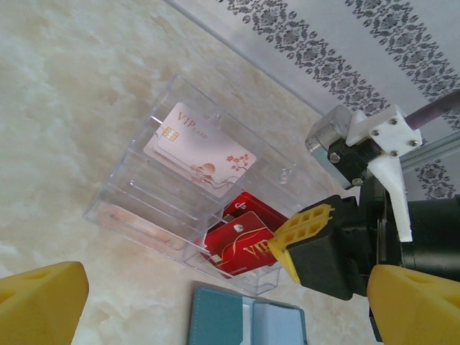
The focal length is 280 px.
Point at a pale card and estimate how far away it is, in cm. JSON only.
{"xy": [198, 151], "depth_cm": 24.6}
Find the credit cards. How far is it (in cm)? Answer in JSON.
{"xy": [241, 244], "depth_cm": 24.2}
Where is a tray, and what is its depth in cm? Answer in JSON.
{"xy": [129, 188], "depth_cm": 26.9}
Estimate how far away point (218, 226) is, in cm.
26.0
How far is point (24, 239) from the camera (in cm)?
20.0
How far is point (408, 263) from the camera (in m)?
0.160
